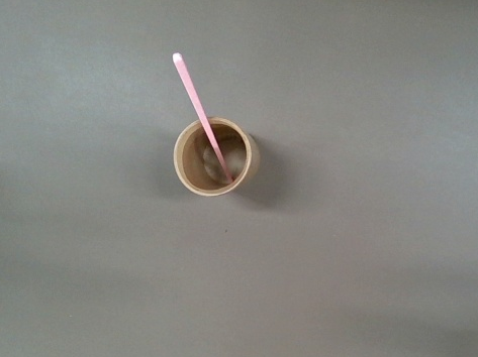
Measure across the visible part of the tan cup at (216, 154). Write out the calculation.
Real span ≈ 8.8 cm
Endpoints: (177, 174), (251, 137)
Span in pixels = √((251 - 177)² + (174 - 137)²) = 83 px
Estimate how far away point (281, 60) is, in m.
0.507
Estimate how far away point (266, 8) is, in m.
0.495
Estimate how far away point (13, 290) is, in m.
0.579
